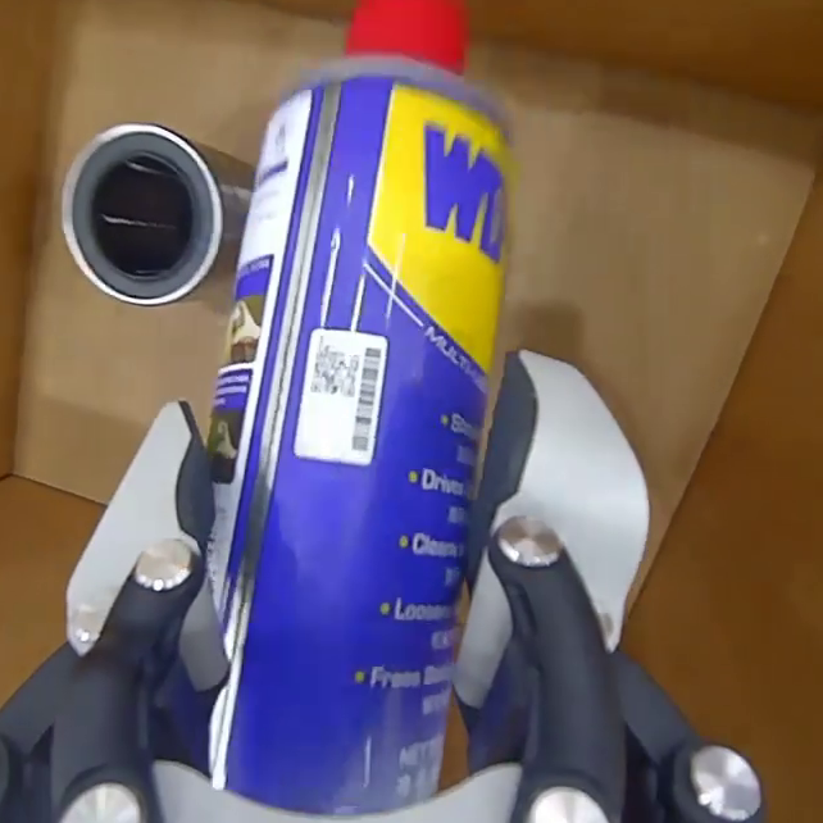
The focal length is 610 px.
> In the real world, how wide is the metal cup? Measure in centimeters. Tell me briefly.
Maybe 4.8cm.
